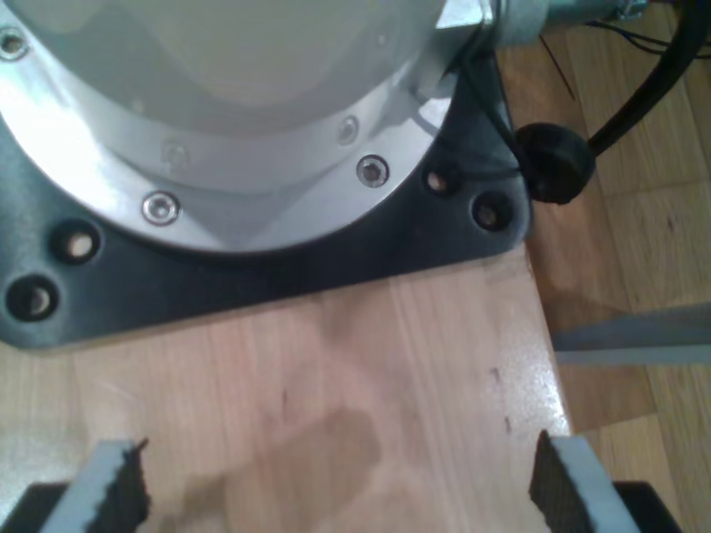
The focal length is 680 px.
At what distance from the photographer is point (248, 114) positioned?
91 millimetres

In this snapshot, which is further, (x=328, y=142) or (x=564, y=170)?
(x=564, y=170)

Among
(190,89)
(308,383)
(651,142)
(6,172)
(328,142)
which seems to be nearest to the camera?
(190,89)

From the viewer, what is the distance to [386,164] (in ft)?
0.496

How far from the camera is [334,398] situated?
0.186m

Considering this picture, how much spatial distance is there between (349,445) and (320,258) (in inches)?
2.16

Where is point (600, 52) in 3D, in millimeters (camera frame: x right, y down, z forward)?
(396, -356, 1110)

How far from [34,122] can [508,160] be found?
12.6cm

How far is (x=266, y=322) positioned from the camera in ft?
0.608

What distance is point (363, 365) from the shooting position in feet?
0.619

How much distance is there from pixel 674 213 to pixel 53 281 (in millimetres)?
1096

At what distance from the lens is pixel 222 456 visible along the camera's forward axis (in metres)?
0.179

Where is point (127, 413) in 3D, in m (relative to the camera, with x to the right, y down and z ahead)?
(-0.059, 0.037, 0.176)

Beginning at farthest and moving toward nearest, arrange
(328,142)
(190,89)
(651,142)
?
(651,142) > (328,142) > (190,89)

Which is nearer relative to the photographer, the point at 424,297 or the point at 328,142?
the point at 328,142

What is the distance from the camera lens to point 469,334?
19.5cm

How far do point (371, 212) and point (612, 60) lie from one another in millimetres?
1078

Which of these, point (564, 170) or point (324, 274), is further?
point (564, 170)

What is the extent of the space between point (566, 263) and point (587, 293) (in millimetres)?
57

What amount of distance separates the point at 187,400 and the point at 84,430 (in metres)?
0.026

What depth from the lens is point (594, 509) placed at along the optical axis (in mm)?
104

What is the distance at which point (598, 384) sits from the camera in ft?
3.324

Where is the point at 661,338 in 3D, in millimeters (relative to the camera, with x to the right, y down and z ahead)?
(236, 51, 529)
